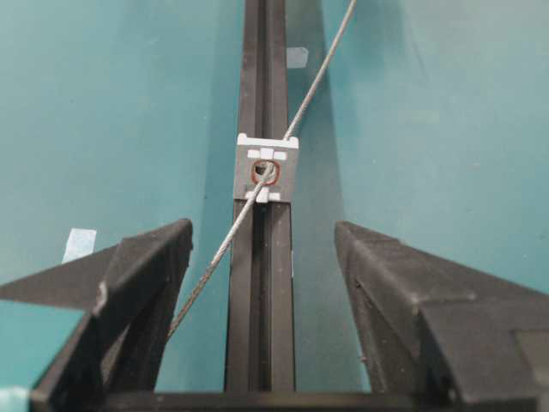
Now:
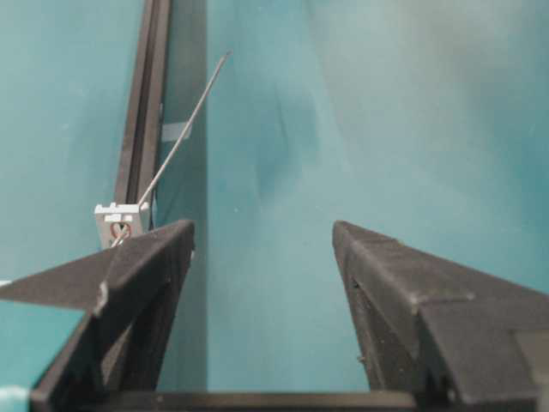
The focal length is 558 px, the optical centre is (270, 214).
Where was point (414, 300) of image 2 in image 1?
on the gripper
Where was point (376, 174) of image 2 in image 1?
[547, 128]
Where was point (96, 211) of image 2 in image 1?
[239, 142]
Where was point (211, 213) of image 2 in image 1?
[344, 162]
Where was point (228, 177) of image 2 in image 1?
[361, 118]
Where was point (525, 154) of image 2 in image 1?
out of view
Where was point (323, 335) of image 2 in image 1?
hidden
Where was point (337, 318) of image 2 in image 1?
hidden
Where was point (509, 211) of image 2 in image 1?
out of view
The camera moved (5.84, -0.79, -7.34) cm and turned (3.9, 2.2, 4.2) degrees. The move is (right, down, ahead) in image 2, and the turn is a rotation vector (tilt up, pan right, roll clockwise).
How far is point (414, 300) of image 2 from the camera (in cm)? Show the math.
In image 1: it moves with the camera, so can't triangulate
Depth ≈ 8.5 cm
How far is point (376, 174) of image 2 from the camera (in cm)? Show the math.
In image 1: (547, 128)
Lens distortion: small
Without the rotation = (547, 128) rotated by (-3.9, -2.2, -4.2) degrees = (513, 149)
Parallax in x = 513 − 376 = 137 px
Pixels from centre = 513 − 270 = 243 px
Depth = (focal length × move right − pixels from centre × move ahead) ÷ parallax = (558 × 5.84 − 243 × (-7.34)) ÷ 137 = (3258.72 − (-1783.62)) ÷ 137 = 5042.34 ÷ 137 = 36.8 cm
